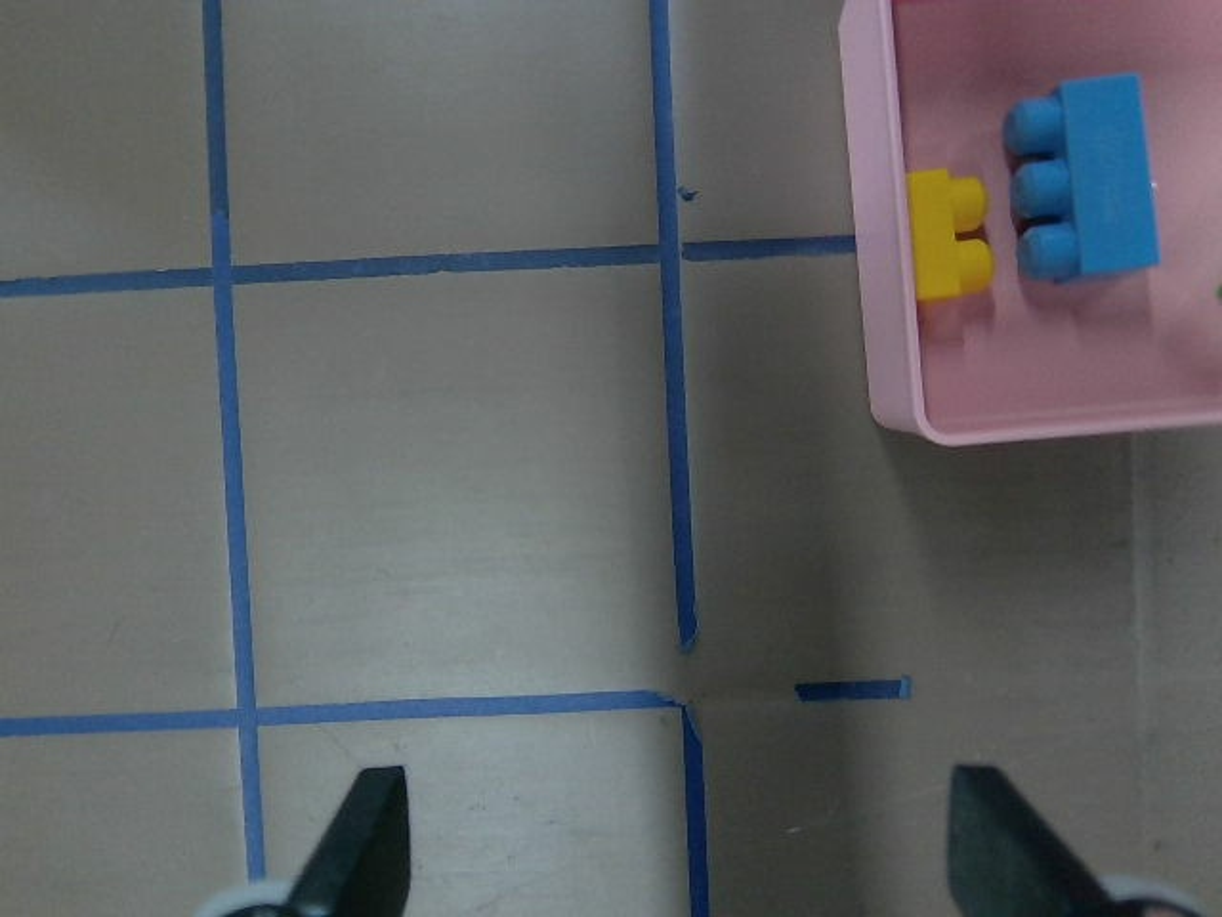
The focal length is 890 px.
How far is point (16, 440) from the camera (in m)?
0.479
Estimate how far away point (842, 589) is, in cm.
47.0
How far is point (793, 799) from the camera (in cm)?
47.2
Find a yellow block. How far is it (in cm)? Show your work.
Position in the image: (948, 205)
Edges: (945, 171), (956, 294)
Apparent span = √((956 − 945)² + (294 − 171)²) = 123 px
Physical span ≈ 6.0 cm
Distance = focal length × physical span ÷ apparent span = 890 × 6.0 ÷ 123 = 43.4 cm
